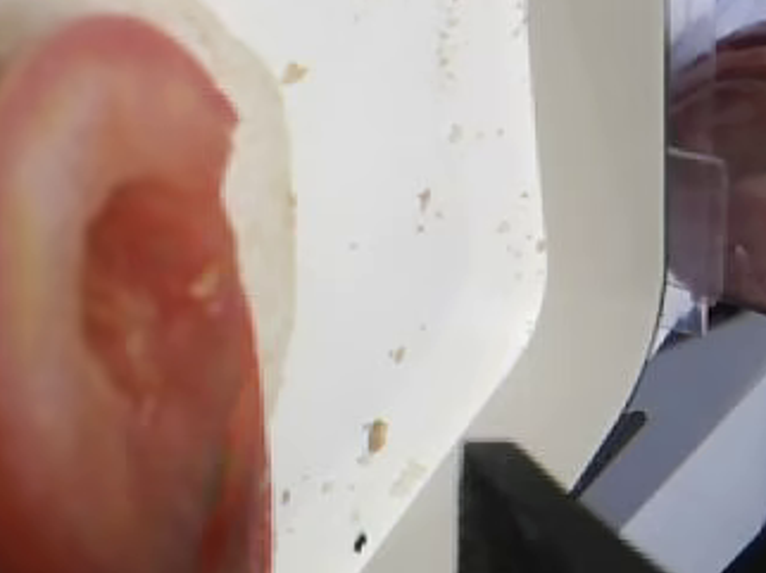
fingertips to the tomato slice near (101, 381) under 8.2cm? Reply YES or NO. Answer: YES
